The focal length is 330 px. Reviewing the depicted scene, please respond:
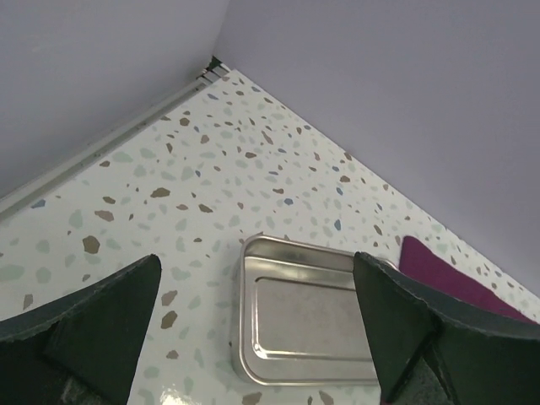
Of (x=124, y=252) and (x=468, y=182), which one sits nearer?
(x=124, y=252)

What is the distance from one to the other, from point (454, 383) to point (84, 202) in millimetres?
387

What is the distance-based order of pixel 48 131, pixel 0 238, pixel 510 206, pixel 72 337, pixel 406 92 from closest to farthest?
pixel 72 337 < pixel 0 238 < pixel 48 131 < pixel 406 92 < pixel 510 206

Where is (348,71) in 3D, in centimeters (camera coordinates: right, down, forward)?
(12.3, -22.6, 55.3)

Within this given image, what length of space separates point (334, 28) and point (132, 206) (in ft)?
1.34

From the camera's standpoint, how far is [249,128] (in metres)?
0.55

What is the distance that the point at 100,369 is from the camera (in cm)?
9.5

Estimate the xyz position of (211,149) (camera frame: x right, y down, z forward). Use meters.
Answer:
(-0.095, -0.082, 0.487)

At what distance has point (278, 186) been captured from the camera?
0.51m

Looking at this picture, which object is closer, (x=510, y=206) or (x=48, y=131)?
(x=48, y=131)

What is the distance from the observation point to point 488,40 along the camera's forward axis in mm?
450

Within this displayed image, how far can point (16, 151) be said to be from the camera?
335mm

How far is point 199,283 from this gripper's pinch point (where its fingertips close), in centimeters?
24.2

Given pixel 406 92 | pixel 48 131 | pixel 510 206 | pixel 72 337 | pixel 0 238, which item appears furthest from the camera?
pixel 510 206

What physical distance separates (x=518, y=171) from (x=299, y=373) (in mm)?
482

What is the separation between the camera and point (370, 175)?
63.7 centimetres

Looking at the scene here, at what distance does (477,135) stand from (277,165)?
1.090ft

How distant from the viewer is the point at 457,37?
0.46 metres

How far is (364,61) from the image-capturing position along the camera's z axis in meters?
0.53

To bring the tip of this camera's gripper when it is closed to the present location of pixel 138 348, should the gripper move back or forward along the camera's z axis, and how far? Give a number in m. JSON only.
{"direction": "back", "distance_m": 0.025}

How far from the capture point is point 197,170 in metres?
0.46

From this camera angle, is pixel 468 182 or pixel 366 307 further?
pixel 468 182

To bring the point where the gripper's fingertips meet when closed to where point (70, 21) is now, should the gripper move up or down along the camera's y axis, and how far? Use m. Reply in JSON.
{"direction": "up", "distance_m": 0.192}

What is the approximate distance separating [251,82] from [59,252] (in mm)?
448

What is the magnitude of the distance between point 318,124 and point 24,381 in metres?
0.62

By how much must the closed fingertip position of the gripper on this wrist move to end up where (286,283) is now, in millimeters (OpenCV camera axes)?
(22, 75, 272)

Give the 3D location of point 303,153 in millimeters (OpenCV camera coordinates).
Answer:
(49, -92, 580)
